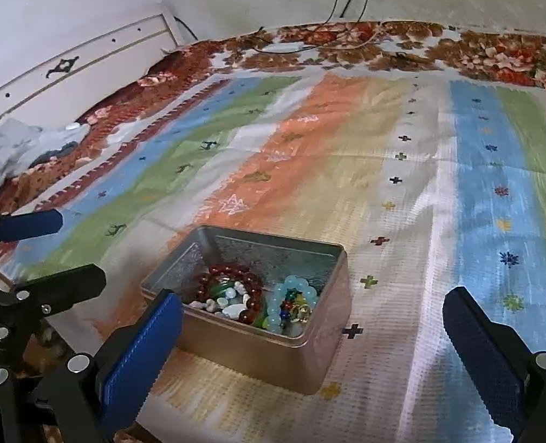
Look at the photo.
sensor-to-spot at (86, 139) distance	76.3 centimeters
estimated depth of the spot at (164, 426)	20.8 centimeters
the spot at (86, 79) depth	97.7 centimeters
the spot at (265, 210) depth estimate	41.1 centimeters
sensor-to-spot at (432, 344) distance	22.6 centimeters
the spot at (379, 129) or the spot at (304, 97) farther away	The spot at (304, 97)
